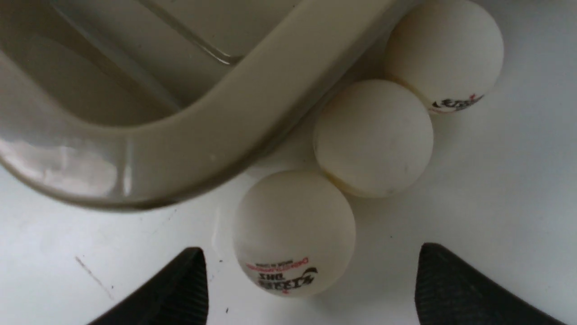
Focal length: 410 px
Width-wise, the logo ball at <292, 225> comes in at 3.8 centimetres.
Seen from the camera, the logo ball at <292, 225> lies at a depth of 11.8 centimetres.
